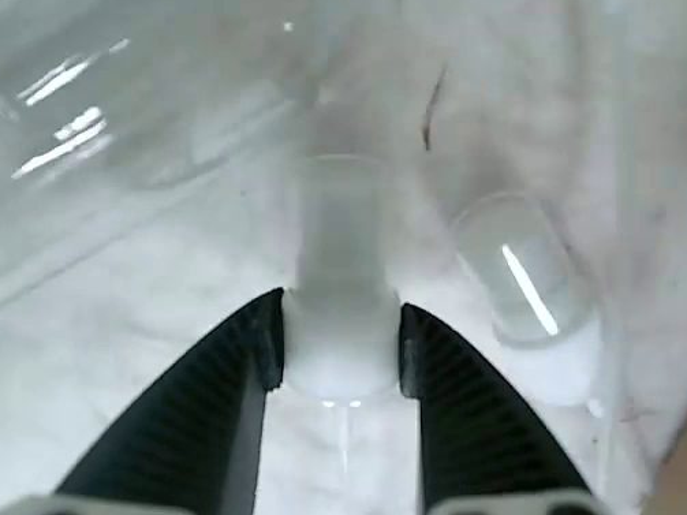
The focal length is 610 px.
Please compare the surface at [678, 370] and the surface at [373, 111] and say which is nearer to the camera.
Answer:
the surface at [373, 111]
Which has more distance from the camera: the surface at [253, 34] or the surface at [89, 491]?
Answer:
the surface at [253, 34]
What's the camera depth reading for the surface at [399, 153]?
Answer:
~12.9 cm
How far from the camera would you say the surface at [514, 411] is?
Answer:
~10.1 cm
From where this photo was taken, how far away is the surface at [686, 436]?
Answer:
~16.3 cm
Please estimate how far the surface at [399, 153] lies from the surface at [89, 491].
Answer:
~8.3 cm
